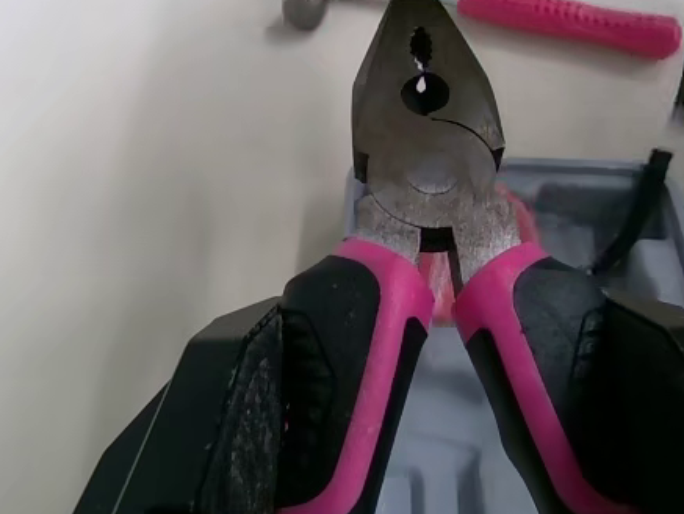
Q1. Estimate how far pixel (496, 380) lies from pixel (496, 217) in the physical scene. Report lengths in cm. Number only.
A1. 2.9

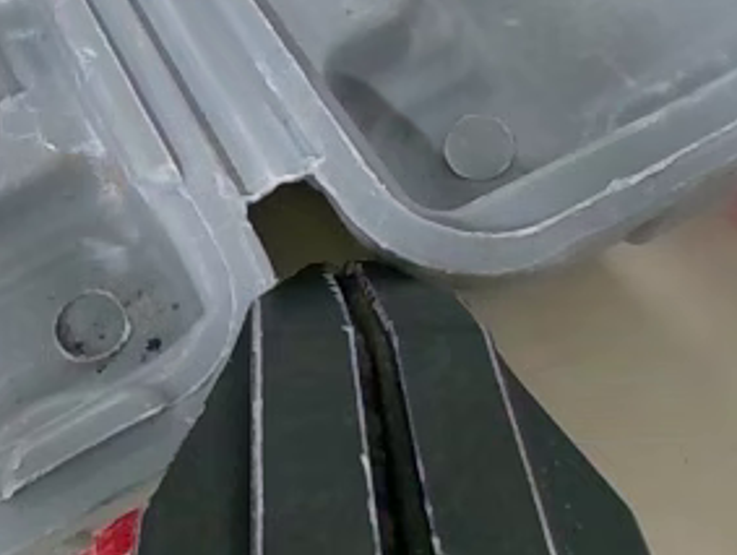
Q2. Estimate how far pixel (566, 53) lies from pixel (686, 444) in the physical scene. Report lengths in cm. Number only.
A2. 4.5

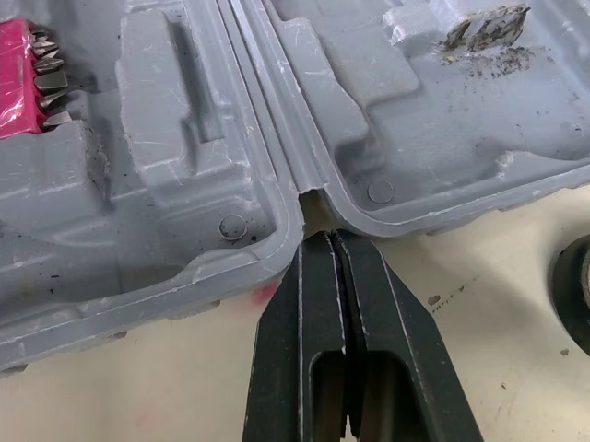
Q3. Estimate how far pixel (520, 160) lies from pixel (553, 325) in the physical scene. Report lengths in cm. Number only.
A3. 5.0

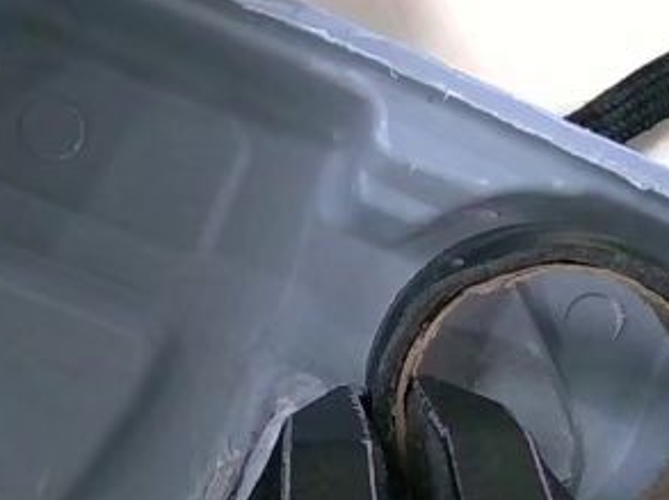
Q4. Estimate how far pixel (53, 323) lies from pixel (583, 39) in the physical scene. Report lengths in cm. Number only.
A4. 7.9

